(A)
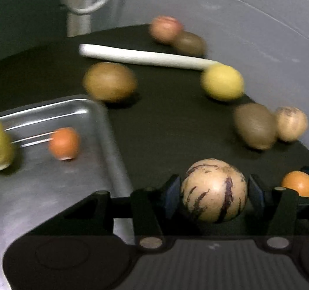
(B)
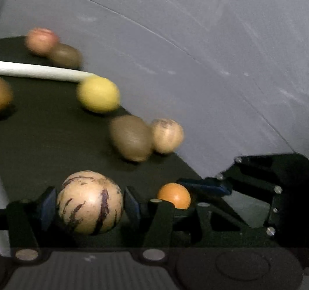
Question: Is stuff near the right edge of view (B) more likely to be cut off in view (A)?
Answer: yes

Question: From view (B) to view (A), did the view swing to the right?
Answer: no

